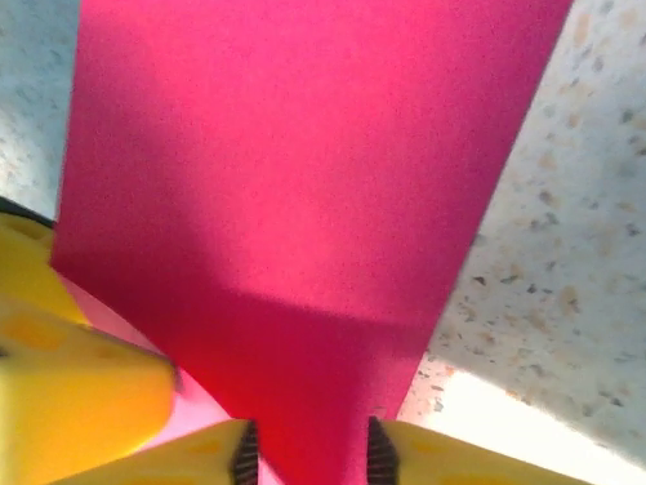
<question>In this picture, how far from the camera is the point at (78, 351)?</question>
<answer>89mm.</answer>
<question>So how far is the point at (97, 243) from the point at (78, 351)?</question>
<answer>44mm.</answer>
<question>Find the distance between the point at (552, 159) and the camera.</question>
<answer>92mm.</answer>
<question>Check which of the point at (578, 93) and the point at (405, 272) is farther from the camera.</question>
<answer>The point at (405, 272).</answer>
